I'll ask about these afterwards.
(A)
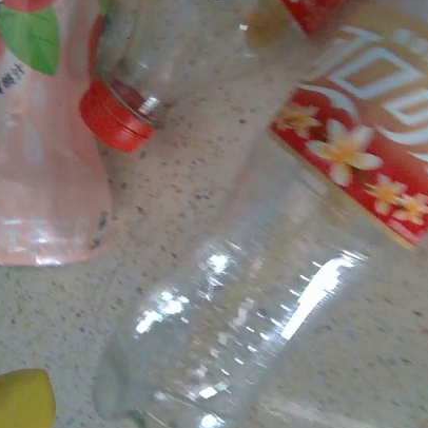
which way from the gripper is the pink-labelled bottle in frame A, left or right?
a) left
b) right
a) left
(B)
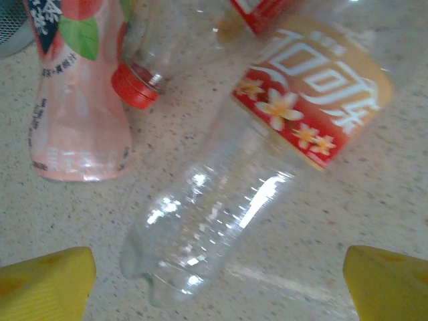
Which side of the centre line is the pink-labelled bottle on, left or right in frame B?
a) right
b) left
b) left
